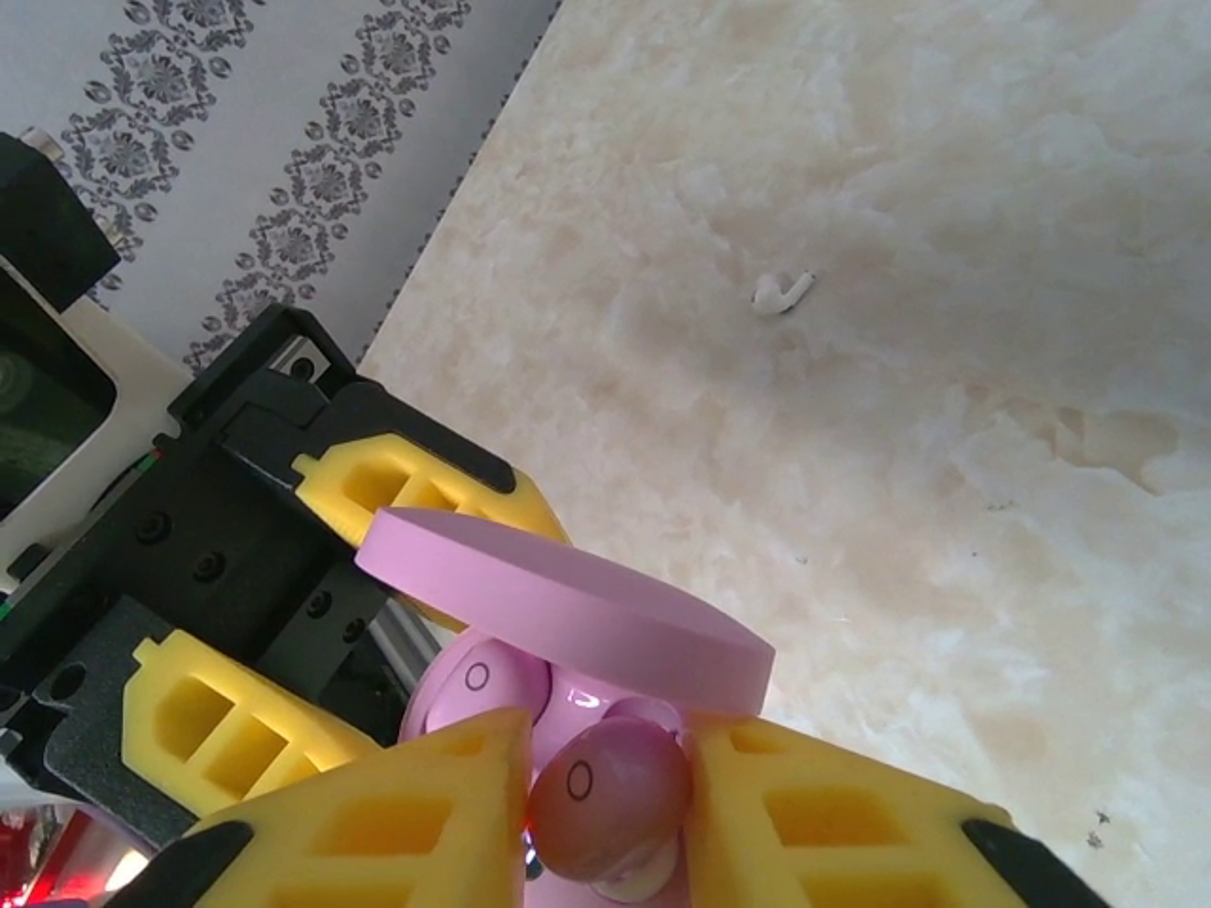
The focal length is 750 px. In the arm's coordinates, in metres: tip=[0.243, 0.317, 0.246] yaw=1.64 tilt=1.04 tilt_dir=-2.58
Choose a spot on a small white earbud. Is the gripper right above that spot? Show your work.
Small white earbud: at (782, 288)
Spot straight below the gripper: (610, 743)
Gap right in the image ≈ -0.064 m (measured in the arm's xy plane; from this camera angle, the point appears right of the landing spot)
Gap up in the image ≈ 0.230 m
Image right, in the arm's axes = (cos(yaw), sin(yaw)) = (cos(1.64), sin(1.64)) = (-0.069, 0.998)
Image up, in the arm's axes = (-sin(yaw), cos(yaw)) = (-0.998, -0.069)
Move = gap right × image right + gap up × image up = -0.064 × (-0.069, 0.998) + 0.230 × (-0.998, -0.069) = (-0.225, -0.080) m
New position = tip + move = (0.243, 0.317) + (-0.225, -0.080) = (0.018, 0.237) m
Distance to move = √((-0.225)² + (-0.080)²) = 0.239 m
Lined up (within 0.02 m)? 0.239 ≥ 0.02, so no
